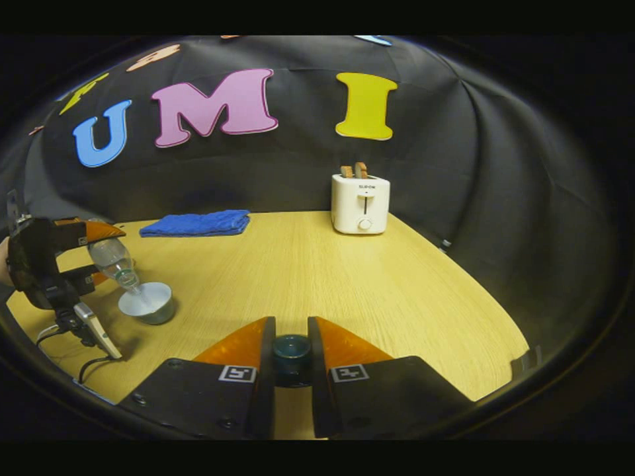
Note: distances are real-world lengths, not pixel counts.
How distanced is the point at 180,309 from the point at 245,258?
0.544 ft

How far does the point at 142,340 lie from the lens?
13.6 centimetres

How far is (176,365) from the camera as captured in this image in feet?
0.164

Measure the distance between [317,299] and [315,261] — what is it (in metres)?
0.102

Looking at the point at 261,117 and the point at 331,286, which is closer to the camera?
the point at 331,286

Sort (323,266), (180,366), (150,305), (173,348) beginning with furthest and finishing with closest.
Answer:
(323,266), (150,305), (173,348), (180,366)

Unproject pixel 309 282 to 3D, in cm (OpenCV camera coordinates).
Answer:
(-1.0, 7.3, 28.7)

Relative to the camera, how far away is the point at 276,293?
0.861ft

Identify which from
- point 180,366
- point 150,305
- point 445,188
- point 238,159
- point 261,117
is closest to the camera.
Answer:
point 180,366

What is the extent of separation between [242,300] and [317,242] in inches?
8.32

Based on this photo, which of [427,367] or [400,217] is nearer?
[427,367]

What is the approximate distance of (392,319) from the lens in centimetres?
21.4

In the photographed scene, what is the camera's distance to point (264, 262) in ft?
1.110

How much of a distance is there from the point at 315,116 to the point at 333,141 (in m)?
0.094

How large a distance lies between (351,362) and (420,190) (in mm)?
646

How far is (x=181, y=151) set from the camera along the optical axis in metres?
0.412

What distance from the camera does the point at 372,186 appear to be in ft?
1.291

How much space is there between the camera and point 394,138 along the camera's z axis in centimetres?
46.7

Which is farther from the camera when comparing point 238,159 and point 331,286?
point 238,159

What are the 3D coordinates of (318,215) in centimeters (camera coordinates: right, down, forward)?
(0.4, -7.4, 57.4)

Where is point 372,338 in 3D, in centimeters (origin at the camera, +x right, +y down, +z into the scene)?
(6.5, 12.2, 18.8)

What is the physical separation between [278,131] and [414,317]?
0.524m

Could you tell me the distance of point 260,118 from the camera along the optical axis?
39.4cm
